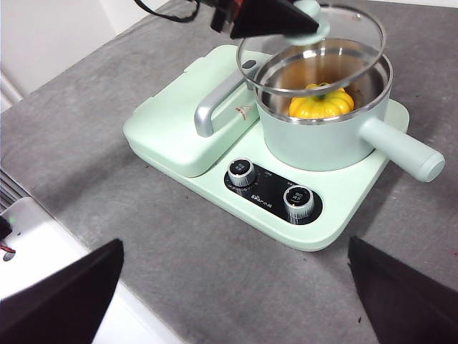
### With zero at the image's left edge, would a horizontal ruler reading at the chrome handle exceed one at the yellow pumpkin? Format: JSON
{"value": "no"}

### Counting everything to the gripper's right as seen by the camera, is the chrome handle one of the things counted? Format: JSON
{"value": "no"}

### If you stood behind the camera looking the way it points, which hand would be on the side of the lid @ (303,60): right or left? Format: JSON
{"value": "right"}

### If the gripper moved a little to the left in this view, would it get closer to the yellow pumpkin? Format: JSON
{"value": "no"}

### To drop the lid out of the shot soonest, which way should the camera pan, left or right? Format: JSON
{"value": "left"}

